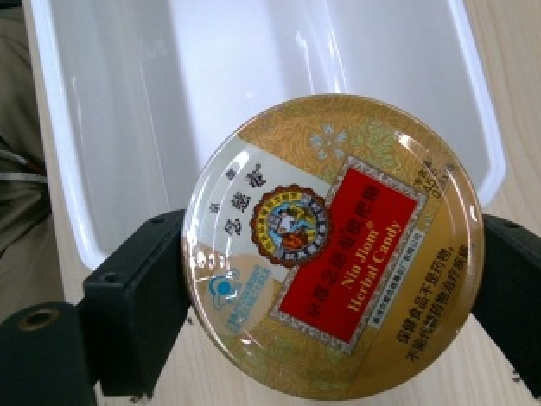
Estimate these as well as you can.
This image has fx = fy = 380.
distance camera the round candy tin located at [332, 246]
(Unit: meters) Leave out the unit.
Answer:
0.081
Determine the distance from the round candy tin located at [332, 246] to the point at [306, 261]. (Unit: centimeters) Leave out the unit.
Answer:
0.7
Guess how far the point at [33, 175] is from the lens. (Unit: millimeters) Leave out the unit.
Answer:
369
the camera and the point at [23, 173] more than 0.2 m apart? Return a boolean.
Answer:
true
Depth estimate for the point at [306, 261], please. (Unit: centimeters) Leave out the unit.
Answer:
8.1
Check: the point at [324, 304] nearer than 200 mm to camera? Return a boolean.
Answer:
true
